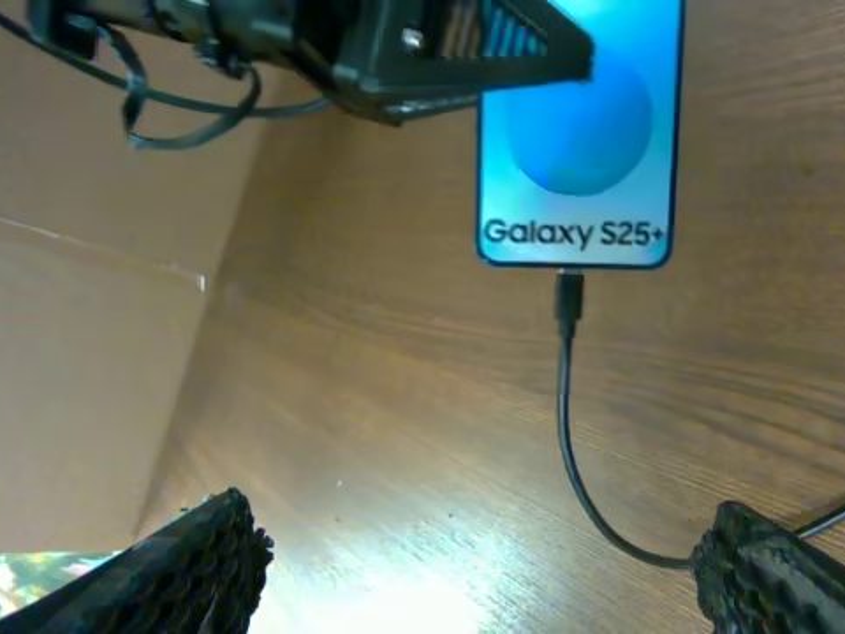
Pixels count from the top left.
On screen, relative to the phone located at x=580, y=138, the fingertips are lower.
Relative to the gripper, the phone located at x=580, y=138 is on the right.
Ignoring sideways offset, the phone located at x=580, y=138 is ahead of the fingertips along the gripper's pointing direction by 14.8 centimeters.
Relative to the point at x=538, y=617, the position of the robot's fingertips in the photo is higher.
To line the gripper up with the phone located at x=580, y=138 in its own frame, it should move 3.4 centimeters right and 4.3 centimeters up.
